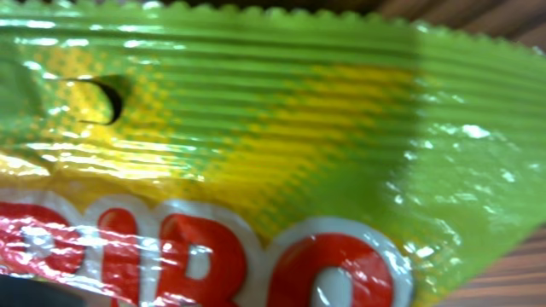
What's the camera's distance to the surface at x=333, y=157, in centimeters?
6.7 cm, roughly.
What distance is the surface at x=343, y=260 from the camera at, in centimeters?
Somewhere near 6.8 cm.
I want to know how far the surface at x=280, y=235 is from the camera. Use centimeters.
That's 6.9 cm.
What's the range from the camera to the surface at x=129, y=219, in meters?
Its depth is about 0.073 m.
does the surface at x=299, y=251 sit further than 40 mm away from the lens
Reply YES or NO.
YES.
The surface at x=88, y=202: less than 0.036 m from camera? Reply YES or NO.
NO.
